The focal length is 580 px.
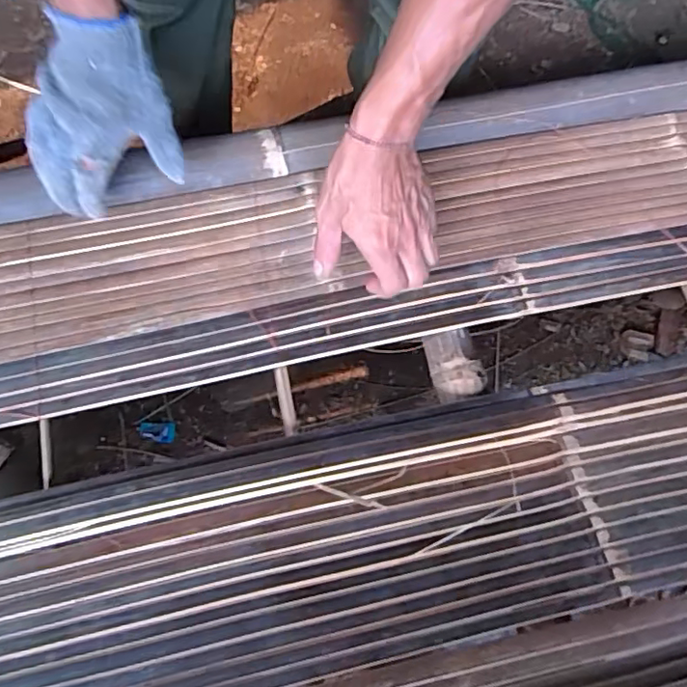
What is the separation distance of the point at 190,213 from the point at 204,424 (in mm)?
363

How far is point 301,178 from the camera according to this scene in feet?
1.897

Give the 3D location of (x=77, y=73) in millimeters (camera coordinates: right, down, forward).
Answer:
(-206, -209, 447)

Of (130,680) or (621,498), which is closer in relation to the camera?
(130,680)

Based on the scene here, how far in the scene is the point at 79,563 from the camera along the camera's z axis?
0.440 meters

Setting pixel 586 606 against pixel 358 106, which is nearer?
pixel 358 106

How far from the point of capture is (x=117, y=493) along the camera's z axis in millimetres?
460

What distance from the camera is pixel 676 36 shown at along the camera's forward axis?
104.1 cm

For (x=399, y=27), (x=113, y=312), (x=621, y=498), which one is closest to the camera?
(x=399, y=27)

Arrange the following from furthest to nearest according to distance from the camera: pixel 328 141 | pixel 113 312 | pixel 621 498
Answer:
pixel 328 141 → pixel 113 312 → pixel 621 498

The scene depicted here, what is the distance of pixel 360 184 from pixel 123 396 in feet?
0.899

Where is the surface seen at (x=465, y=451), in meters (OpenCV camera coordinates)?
(0.102, 0.090, 0.482)

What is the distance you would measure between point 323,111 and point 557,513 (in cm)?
76.9

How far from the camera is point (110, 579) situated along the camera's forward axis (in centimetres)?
43.8

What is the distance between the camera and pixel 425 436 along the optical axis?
1.574ft

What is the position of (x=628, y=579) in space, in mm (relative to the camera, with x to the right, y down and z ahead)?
(227, 187, 457)

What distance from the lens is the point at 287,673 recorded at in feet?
1.389

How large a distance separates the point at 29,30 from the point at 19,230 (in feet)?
2.257

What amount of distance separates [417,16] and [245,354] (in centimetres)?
29.7

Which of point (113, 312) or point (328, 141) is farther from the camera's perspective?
point (328, 141)

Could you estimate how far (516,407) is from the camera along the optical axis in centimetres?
49.2

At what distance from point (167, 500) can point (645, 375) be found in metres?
0.422

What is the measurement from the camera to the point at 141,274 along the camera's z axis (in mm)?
543
